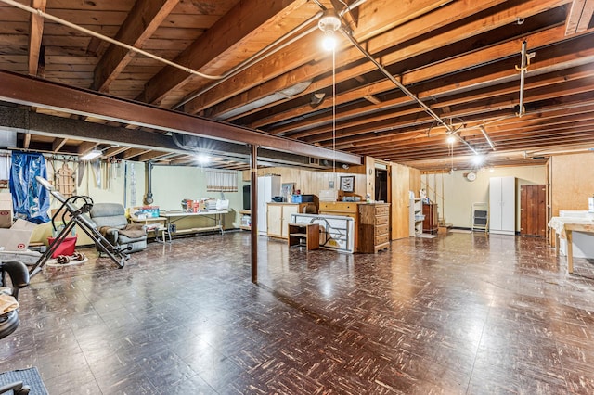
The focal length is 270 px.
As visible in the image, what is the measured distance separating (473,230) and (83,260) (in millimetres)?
11246

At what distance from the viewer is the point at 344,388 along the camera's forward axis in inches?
67.8

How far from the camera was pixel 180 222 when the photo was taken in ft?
26.8

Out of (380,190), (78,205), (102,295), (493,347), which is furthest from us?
(380,190)

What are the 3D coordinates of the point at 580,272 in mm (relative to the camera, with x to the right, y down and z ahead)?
(4492, 1184, 4230)

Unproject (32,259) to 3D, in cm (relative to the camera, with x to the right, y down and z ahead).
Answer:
(-442, 103, 447)

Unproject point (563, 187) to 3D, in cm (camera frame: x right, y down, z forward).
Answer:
(603, -22, 604)

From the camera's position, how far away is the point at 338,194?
270 inches

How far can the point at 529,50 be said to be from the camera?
2.12m

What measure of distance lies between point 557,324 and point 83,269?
253 inches

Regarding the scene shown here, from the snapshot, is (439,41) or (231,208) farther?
(231,208)

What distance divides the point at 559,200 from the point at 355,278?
220 inches

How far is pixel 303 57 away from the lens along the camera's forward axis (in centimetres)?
205

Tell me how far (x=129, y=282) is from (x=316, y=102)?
3622 millimetres

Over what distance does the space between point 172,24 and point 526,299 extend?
451 centimetres

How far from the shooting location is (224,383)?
177 cm

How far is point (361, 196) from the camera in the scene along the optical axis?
22.2ft

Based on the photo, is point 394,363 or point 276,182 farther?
point 276,182

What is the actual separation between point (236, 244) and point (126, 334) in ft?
14.9

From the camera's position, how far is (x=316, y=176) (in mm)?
7859

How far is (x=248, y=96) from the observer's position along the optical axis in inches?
116

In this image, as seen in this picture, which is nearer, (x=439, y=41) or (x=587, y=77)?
(x=439, y=41)

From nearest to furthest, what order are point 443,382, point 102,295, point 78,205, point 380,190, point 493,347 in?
point 443,382, point 493,347, point 102,295, point 78,205, point 380,190
